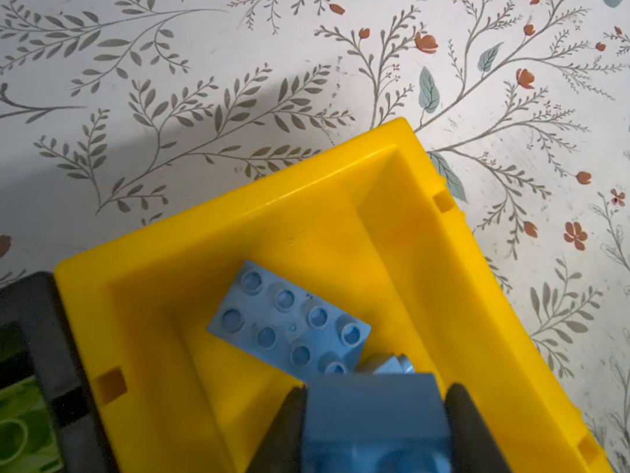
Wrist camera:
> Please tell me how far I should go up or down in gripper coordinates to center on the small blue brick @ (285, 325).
0.034 m down
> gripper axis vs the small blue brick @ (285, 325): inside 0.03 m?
no
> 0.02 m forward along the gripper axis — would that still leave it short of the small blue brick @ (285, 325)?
yes
